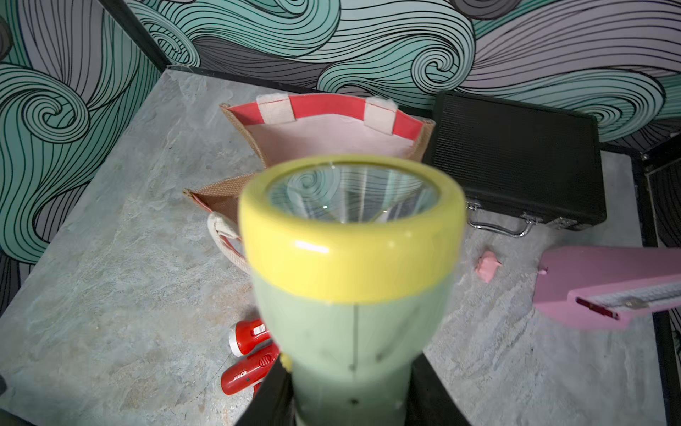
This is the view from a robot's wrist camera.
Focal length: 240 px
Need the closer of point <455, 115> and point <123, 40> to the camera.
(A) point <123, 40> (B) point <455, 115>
B
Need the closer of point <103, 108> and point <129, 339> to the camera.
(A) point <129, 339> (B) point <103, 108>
A
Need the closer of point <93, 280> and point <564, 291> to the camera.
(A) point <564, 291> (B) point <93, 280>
A
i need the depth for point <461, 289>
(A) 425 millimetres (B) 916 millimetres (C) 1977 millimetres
A
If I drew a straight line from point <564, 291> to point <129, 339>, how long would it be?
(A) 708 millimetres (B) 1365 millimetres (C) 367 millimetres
A
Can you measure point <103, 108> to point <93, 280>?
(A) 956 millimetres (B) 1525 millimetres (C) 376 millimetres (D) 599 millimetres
C
